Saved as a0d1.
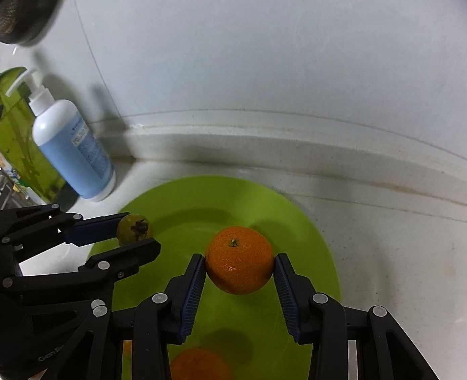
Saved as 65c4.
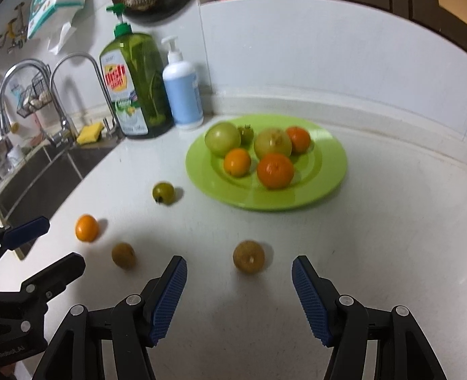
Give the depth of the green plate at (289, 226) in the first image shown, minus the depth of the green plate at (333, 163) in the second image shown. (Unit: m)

-0.088 meters.

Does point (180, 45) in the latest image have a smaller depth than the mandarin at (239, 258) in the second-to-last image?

No.

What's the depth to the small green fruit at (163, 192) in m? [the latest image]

Around 0.234 meters.

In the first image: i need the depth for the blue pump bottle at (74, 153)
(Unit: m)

Around 0.167 meters.

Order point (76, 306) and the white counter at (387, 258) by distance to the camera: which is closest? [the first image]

Point (76, 306).

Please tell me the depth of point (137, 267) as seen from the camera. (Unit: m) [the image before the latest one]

Around 0.113 meters.

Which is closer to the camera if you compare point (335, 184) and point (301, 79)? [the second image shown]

Point (335, 184).

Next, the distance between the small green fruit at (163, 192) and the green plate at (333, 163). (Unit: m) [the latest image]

Around 0.214 meters.

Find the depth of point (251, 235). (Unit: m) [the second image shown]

Around 0.203 meters.

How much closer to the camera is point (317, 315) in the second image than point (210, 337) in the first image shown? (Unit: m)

0.055 meters.

